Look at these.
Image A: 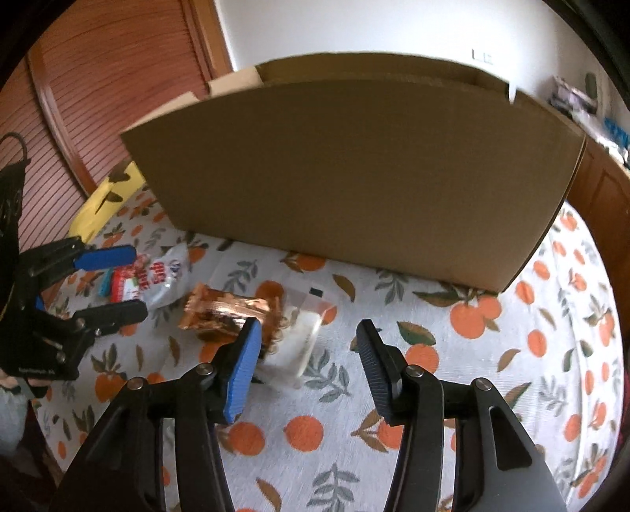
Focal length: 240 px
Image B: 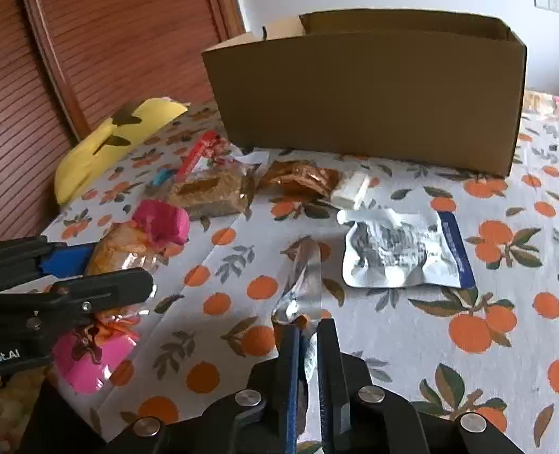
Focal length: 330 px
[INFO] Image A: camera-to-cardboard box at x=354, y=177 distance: 11.0 cm.
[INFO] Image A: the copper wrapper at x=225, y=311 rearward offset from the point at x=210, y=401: 7.0 cm.
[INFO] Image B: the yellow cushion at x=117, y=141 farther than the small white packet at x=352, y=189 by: 42.9 cm.
